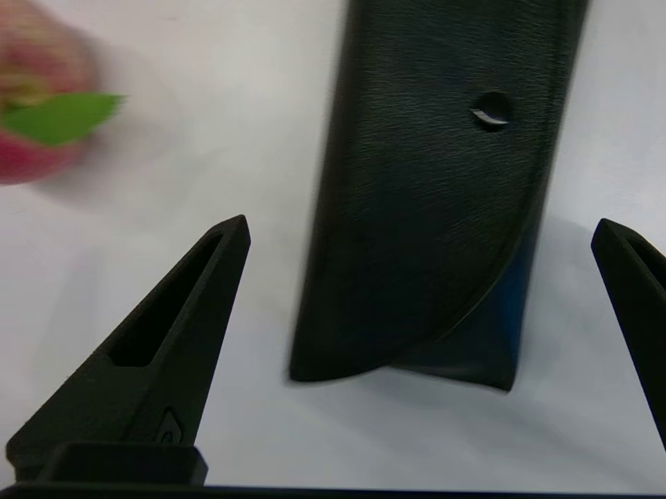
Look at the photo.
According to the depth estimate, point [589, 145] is 7.0 inches from the camera.
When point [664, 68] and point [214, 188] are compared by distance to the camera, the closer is point [664, 68].
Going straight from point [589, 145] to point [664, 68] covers 1.6 inches.
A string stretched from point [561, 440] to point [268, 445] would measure 5.8 inches.
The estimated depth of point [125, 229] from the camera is 10.1 inches.
